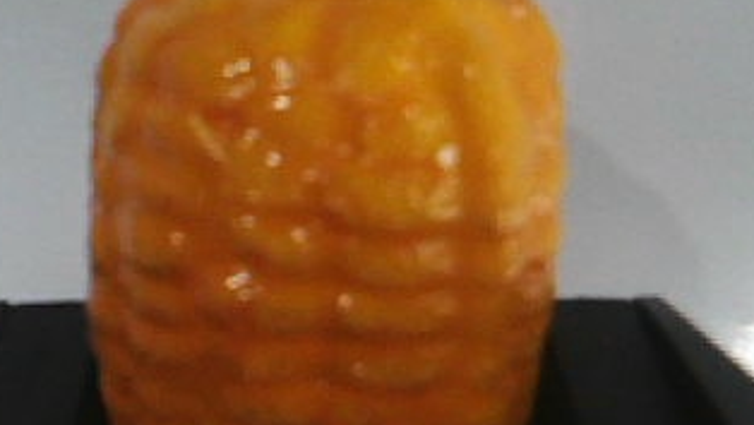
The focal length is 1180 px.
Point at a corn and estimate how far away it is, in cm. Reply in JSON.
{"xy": [327, 162], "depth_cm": 8.7}
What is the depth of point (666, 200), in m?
0.162
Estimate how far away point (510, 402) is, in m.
0.098
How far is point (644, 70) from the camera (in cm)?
16.0
